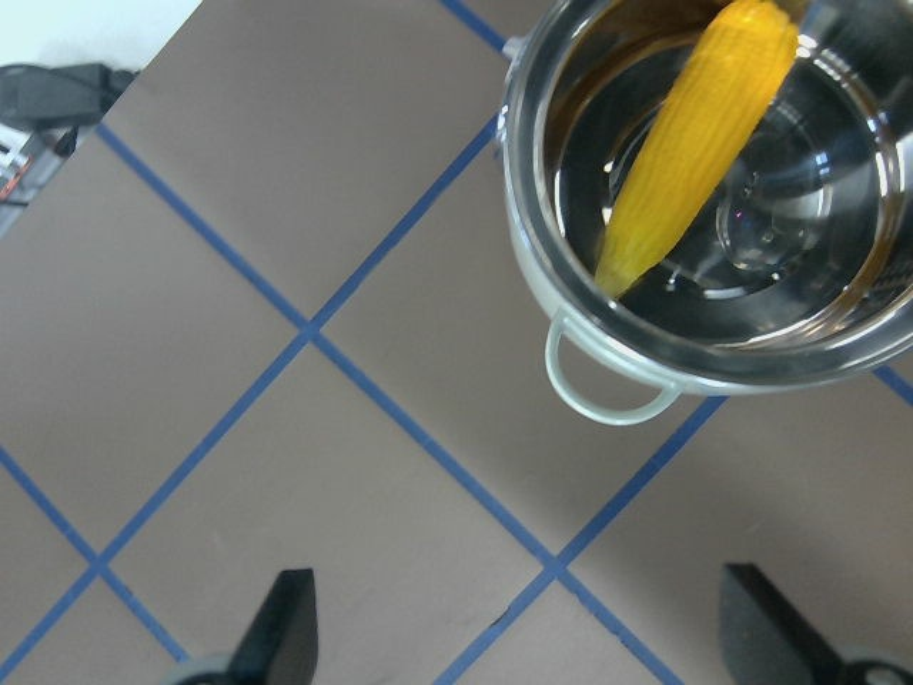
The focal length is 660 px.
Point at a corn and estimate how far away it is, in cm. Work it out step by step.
Position in the image: (739, 63)
Edge pixels: (653, 126), (727, 169)
Apparent span = sqrt((727 - 653)^2 + (169 - 126)^2) = 86 px
True span: about 4.6 cm
Depth = focal length * true span / apparent span = 660 * 4.6 / 86 = 35.3 cm
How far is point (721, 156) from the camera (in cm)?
35.0
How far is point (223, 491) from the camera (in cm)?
47.4
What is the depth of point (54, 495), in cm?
49.3
